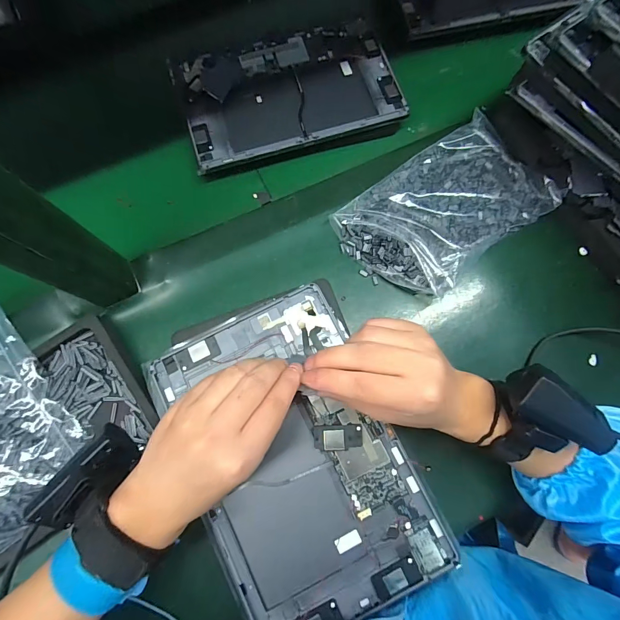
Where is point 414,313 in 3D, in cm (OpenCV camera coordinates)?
(11.3, 0.4, 37.2)

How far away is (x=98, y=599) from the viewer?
0.199 m

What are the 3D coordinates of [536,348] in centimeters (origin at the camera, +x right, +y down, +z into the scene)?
(24.3, 4.2, 36.8)

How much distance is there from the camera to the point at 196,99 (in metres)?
0.406

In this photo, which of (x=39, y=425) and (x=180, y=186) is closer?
(x=39, y=425)

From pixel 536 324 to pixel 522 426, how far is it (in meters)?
0.173

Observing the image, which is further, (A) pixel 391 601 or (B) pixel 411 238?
(B) pixel 411 238

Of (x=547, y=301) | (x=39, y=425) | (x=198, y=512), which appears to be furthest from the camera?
(x=547, y=301)

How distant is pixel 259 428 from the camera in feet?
0.685

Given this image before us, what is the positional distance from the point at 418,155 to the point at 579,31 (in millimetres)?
158

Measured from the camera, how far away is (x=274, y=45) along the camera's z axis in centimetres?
43.1

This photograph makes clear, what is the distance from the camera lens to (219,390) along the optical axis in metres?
0.217

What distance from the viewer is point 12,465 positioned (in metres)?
0.299

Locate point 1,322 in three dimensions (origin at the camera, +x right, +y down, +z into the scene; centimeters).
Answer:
(-30.0, 1.2, 33.4)

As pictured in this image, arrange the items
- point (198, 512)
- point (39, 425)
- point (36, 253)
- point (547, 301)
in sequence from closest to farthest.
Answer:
point (198, 512) < point (36, 253) < point (39, 425) < point (547, 301)

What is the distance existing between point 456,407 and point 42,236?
1.070 feet

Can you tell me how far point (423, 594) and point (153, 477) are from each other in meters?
0.222

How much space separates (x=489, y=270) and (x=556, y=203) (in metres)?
0.106

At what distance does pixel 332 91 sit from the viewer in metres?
0.418

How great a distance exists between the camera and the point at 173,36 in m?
0.528

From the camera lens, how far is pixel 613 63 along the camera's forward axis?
263 millimetres

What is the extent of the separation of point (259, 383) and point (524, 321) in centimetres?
30.7

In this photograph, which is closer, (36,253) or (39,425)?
(36,253)
